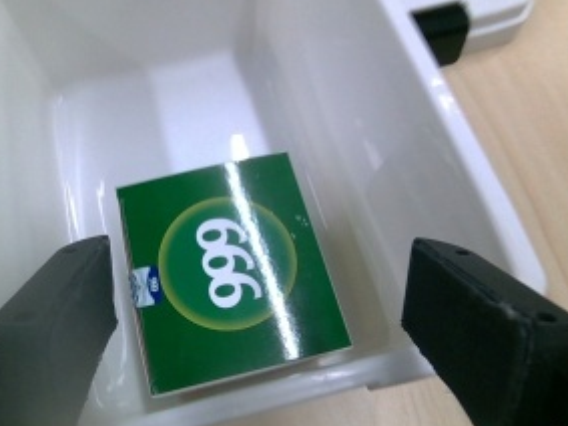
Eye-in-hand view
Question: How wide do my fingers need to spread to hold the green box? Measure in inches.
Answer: 3.0

